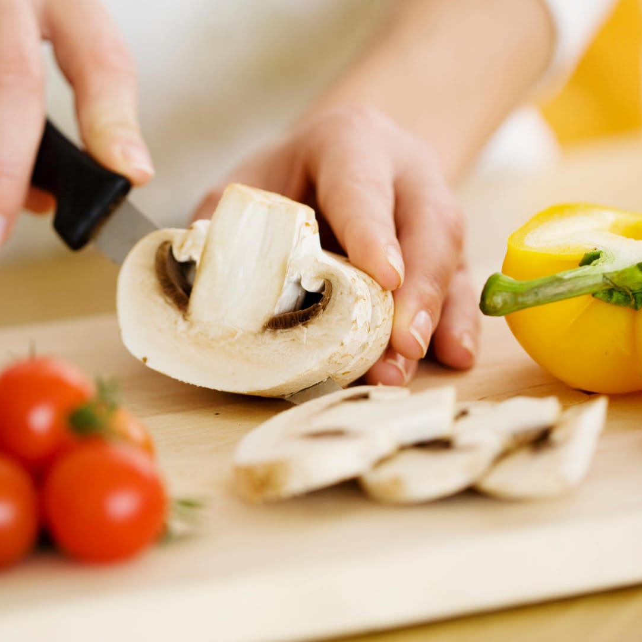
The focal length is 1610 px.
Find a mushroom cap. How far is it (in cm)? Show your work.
Pixel: (249, 350)
Edge pixels: (119, 313), (386, 340)
Size in pixels = √((386 − 119)² + (340 − 313)²) = 268 px
Actual size ≈ 7.3 cm
Depth = focal length × actual size / size in pixels = 1610 × 7.3 / 268 = 43.9 cm
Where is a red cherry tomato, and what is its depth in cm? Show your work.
Pixel: (103, 502)
Edge pixels: (50, 471), (160, 534)
Size in pixels = √((160 − 50)² + (534 − 471)²) = 127 px
Actual size ≈ 2.7 cm
Depth = focal length × actual size / size in pixels = 1610 × 2.7 / 127 = 34.2 cm
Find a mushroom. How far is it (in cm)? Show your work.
Pixel: (249, 302)
Edge pixels: (119, 283), (391, 320)
Size in pixels = √((391 − 119)² + (320 − 283)²) = 275 px
Actual size ≈ 7.5 cm
Depth = focal length × actual size / size in pixels = 1610 × 7.5 / 275 = 43.9 cm
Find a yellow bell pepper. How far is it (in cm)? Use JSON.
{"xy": [619, 287], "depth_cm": 43.1}
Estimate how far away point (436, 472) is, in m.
0.360
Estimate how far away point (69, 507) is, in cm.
34.0
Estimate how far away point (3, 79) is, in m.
0.450
